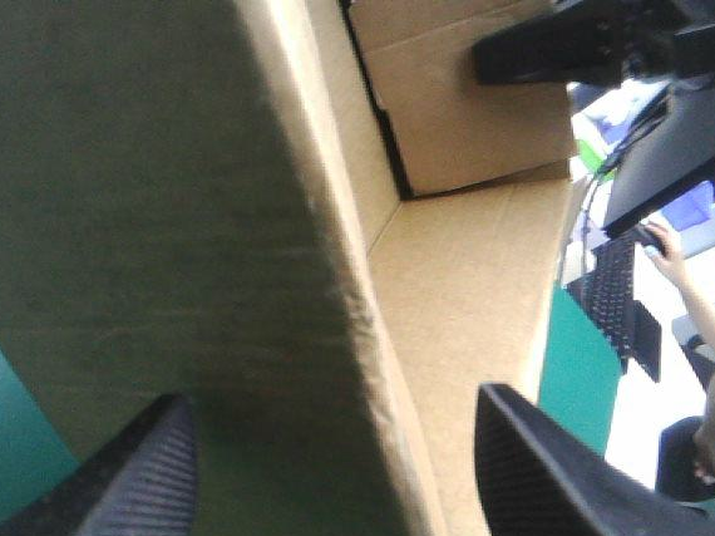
the box @ (464, 132) along-axis distance ahead of gripper:
23.0 cm
EE-frame vertical error the box @ (464, 132):
up by 2.4 cm
sideways move to the box @ (464, 132):
right by 7.3 cm
